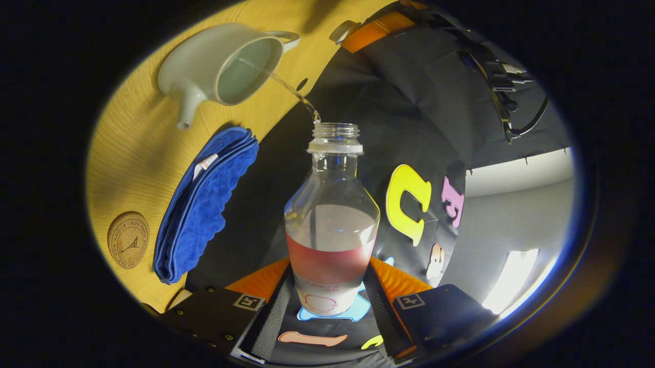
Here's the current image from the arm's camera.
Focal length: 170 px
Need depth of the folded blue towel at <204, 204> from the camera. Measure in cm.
19.9 centimetres.
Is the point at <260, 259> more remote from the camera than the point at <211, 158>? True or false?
True.
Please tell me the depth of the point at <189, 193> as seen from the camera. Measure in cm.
15.8 centimetres.
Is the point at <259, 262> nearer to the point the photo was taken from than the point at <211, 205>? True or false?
False.
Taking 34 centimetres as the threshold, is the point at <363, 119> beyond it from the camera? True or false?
True.
